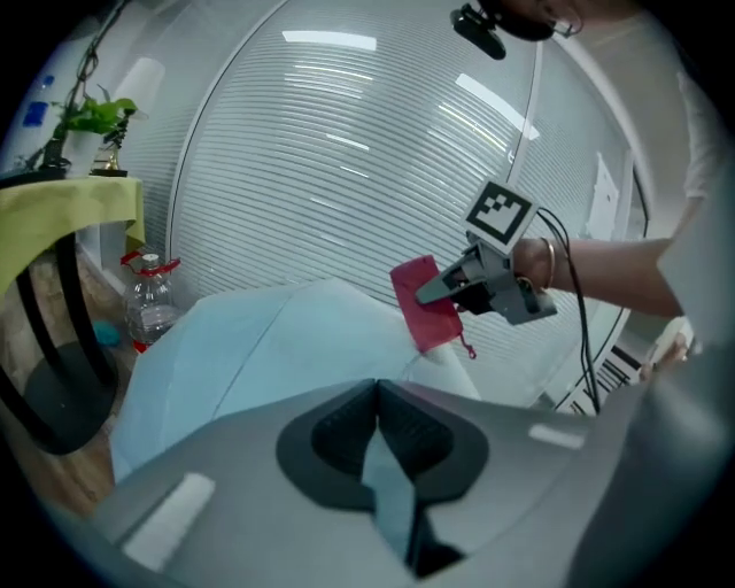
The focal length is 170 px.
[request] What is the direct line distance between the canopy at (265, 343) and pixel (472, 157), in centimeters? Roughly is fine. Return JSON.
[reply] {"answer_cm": 71}
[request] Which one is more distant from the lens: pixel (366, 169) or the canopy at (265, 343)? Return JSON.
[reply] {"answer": "pixel (366, 169)"}
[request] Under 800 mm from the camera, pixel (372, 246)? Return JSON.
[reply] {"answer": true}
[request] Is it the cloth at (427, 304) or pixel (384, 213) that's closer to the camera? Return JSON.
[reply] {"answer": "cloth at (427, 304)"}
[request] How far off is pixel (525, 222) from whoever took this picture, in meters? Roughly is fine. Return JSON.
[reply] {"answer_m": 0.12}
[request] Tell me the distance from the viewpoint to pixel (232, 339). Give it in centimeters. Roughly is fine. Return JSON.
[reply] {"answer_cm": 22}
